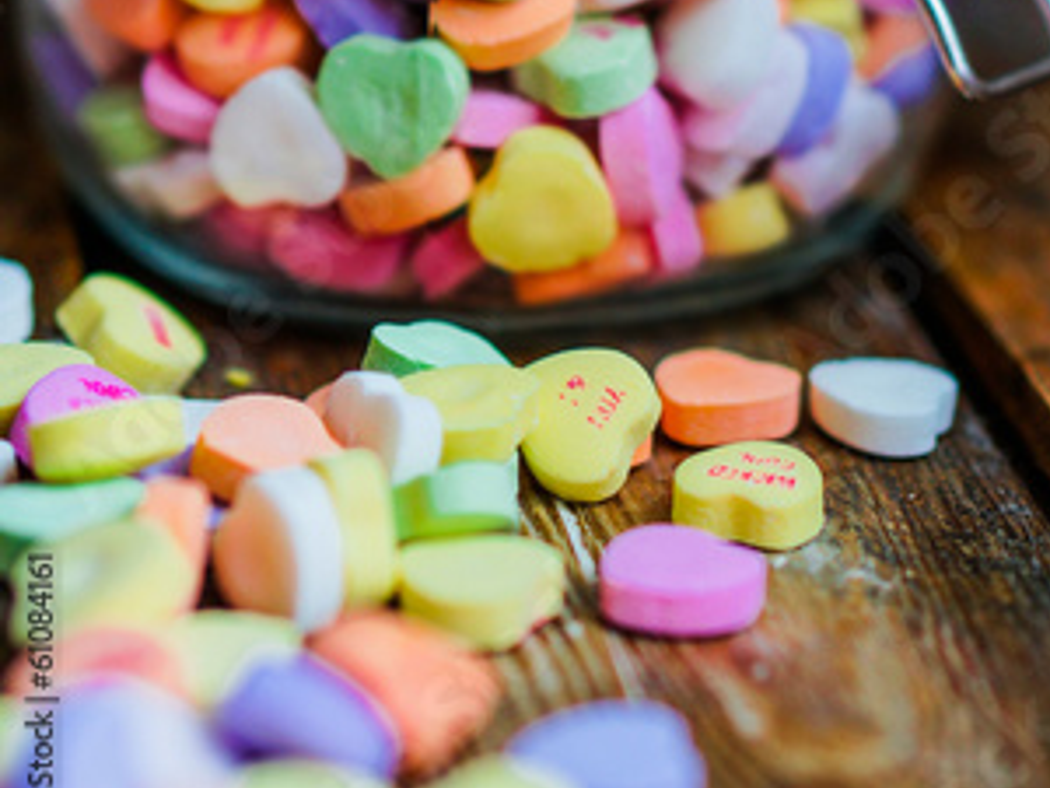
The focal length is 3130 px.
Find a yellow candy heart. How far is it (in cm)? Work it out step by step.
Location: (484, 586)
Endpoints: (400, 579), (561, 593)
Apparent span = √((561 - 400)² + (593 - 579)²) = 162 px
Actual span ≈ 1.5 cm
Depth = focal length × actual span / apparent span = 3130 × 1.5 / 162 = 29.0 cm
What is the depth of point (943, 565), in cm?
30.2
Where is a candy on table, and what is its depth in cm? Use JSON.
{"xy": [624, 768], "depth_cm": 26.2}
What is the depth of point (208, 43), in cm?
32.5
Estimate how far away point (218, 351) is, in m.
0.336
